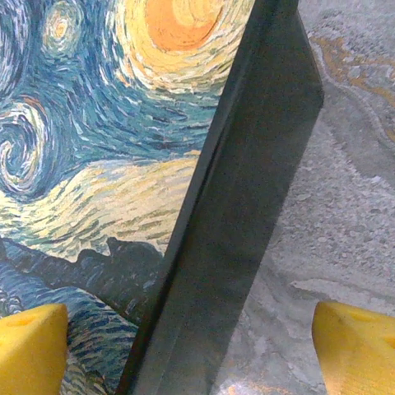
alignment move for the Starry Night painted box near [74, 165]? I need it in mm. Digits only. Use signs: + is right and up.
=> (-36, 39)
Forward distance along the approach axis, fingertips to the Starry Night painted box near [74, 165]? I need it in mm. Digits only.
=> 23
